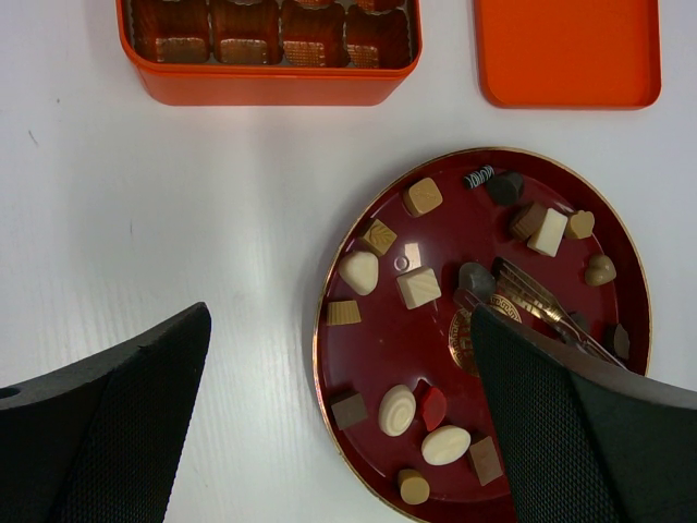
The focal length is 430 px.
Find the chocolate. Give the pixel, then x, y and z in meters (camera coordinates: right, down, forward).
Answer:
[417,288], at (0.051, 0.018, 0.323)

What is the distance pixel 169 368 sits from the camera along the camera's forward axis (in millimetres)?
114

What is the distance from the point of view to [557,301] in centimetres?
35.1

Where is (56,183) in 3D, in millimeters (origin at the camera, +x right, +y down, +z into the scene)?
(-191, -52, 276)

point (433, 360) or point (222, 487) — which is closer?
point (222, 487)

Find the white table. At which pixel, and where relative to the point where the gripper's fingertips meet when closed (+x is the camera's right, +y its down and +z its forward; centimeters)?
[163,219], offset (-12.4, -4.9, 14.4)

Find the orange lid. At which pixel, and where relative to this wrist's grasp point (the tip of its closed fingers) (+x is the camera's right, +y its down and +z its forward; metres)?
[566,49], offset (0.196, -0.208, 0.226)

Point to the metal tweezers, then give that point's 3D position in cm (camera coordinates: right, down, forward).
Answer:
(532, 300), at (14.7, 2.9, 34.4)

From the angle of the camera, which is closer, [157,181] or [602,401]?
[602,401]

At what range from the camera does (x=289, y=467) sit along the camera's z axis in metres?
0.317

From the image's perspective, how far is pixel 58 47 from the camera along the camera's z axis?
0.903 ft

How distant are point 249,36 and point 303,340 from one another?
22.1 cm

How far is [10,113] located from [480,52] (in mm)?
343

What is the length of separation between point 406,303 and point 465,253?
0.066 meters

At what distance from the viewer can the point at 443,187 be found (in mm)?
342

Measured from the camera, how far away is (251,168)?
308 millimetres

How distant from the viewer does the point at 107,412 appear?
84 mm

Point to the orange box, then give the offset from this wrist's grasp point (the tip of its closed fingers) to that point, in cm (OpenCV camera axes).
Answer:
[267, 88], offset (-5.0, -13.2, 12.9)

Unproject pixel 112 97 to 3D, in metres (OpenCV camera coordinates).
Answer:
(-0.159, -0.112, 0.284)

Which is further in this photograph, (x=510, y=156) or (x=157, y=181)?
(x=510, y=156)

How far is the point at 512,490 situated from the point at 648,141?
41.4 cm

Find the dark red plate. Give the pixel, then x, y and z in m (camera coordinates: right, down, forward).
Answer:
(457,234), at (0.088, -0.024, 0.346)

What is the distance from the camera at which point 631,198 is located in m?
0.398
